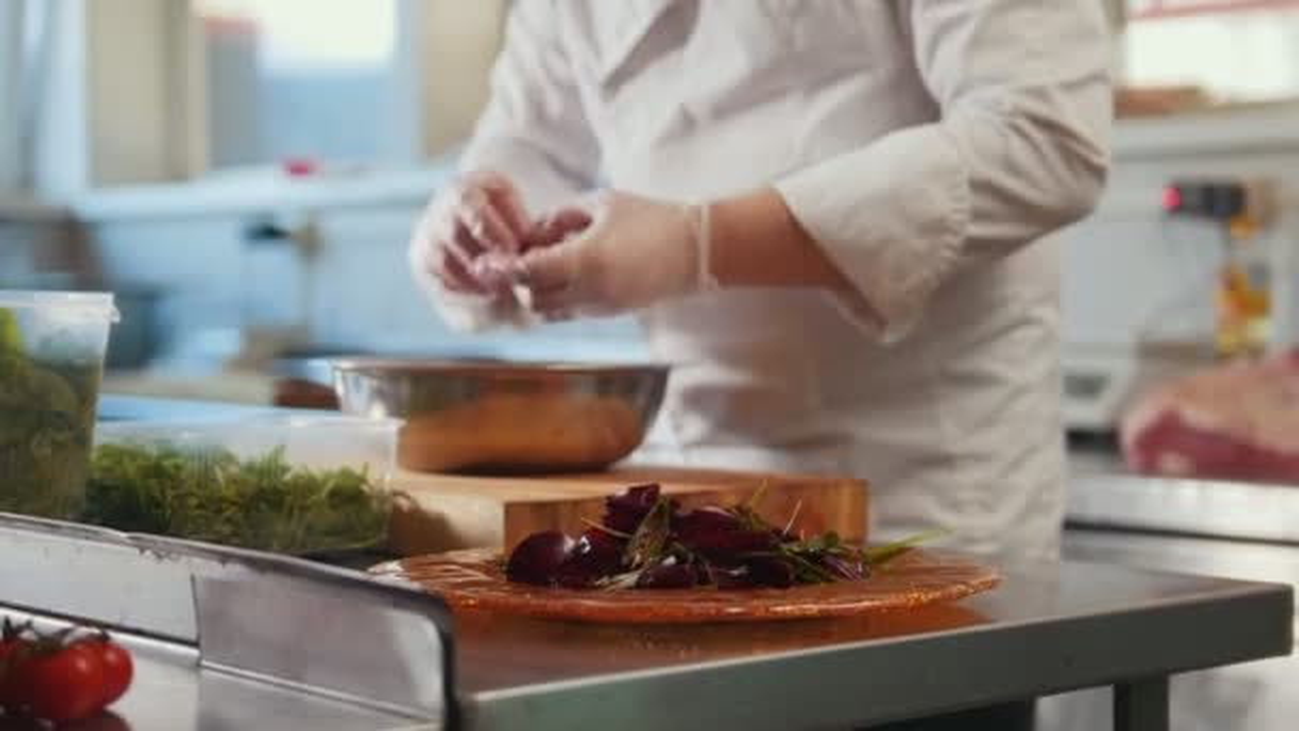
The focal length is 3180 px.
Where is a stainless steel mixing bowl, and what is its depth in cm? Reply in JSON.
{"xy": [505, 411], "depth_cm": 211.6}
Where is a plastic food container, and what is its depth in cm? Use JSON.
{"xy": [248, 481], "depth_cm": 192.5}
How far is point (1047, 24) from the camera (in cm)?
220.8
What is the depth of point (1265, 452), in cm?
304.1
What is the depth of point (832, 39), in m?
2.32
